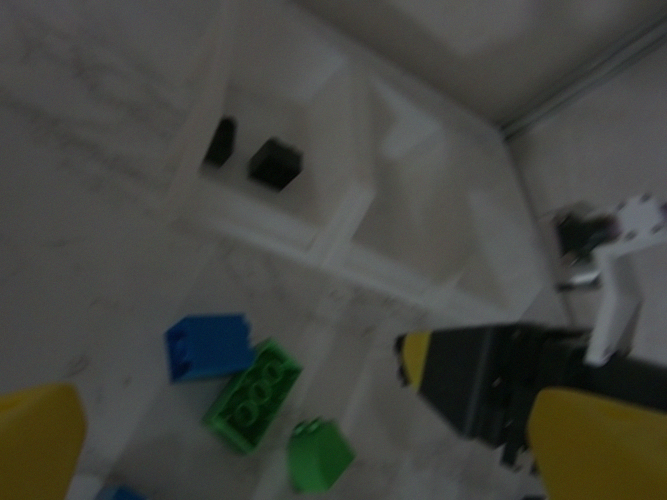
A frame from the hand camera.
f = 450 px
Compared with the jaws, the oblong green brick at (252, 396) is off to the left.
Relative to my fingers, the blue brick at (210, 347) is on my left.
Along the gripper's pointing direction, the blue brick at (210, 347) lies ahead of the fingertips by 0.13 m.
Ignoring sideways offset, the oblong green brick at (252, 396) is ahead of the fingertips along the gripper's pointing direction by 0.12 m.
